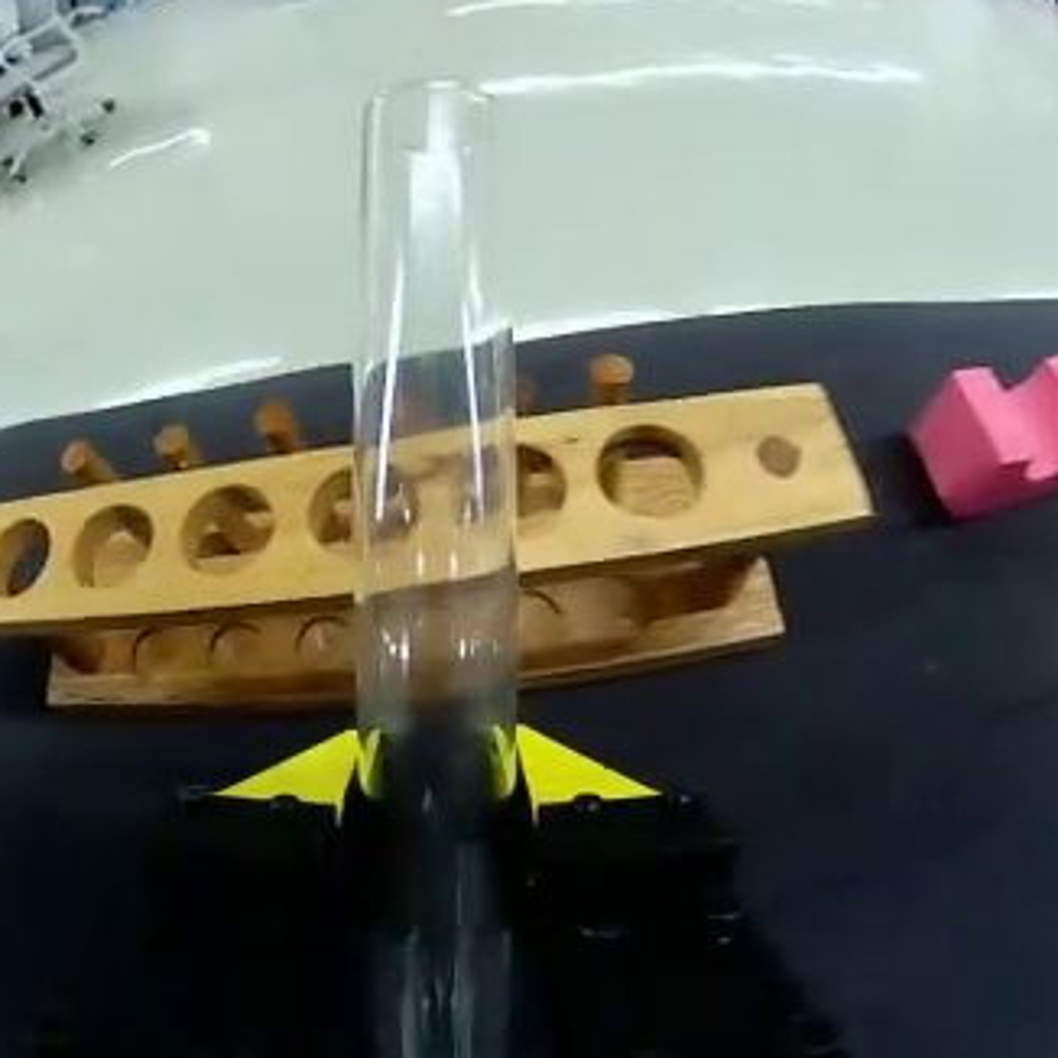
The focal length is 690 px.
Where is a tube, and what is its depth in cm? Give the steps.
Pixel: (439, 653)
Edge pixels: (357, 663), (516, 660)
Size in the image = √((516 − 357)² + (663 − 660)²) = 159 px
True size ≈ 2.5 cm
Distance from the camera = focal length × true size ÷ size in the image = 690 × 2.5 ÷ 159 = 10.8 cm
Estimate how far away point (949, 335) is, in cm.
24.9
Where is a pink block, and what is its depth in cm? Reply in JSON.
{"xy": [1001, 446], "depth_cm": 17.6}
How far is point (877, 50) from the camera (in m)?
2.083
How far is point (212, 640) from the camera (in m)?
0.204
